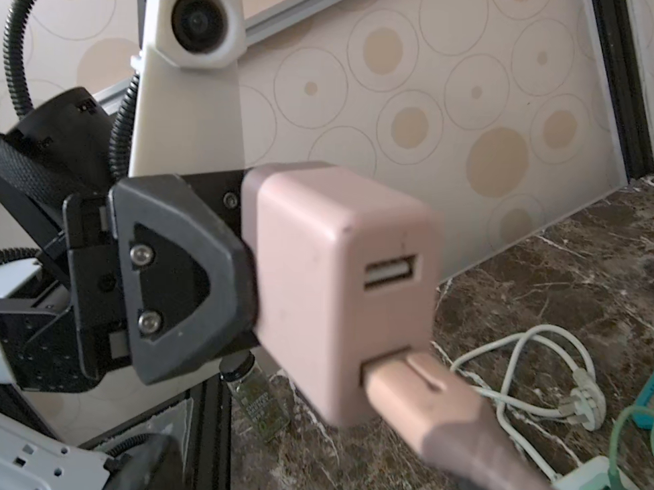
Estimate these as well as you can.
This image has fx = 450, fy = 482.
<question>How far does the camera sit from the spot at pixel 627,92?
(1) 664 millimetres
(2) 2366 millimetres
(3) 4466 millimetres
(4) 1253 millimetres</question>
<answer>(1)</answer>
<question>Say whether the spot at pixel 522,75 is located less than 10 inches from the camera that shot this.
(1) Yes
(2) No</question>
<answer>(2)</answer>
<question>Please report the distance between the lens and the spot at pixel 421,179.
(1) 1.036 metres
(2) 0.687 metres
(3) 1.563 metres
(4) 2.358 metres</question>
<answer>(2)</answer>
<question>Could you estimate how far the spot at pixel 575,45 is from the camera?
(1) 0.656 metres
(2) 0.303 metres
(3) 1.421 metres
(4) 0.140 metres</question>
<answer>(1)</answer>
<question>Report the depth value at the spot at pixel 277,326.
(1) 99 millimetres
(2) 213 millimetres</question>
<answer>(1)</answer>
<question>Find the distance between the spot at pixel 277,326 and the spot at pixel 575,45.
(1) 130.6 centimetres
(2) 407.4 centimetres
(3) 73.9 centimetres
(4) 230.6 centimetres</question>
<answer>(3)</answer>
